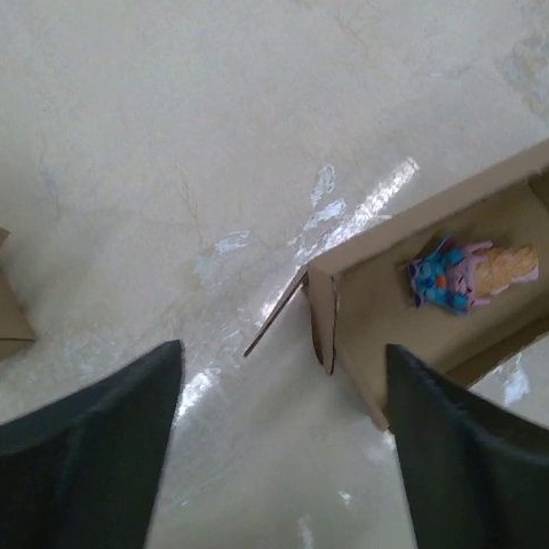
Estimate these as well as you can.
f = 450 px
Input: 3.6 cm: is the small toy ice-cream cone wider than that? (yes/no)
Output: No
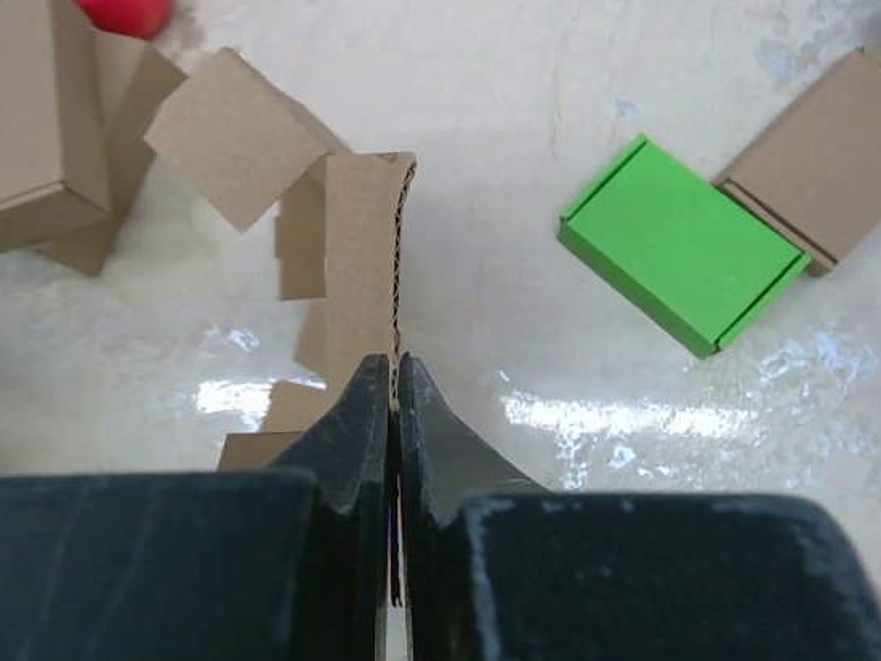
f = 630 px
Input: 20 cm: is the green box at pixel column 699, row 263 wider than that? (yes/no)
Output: No
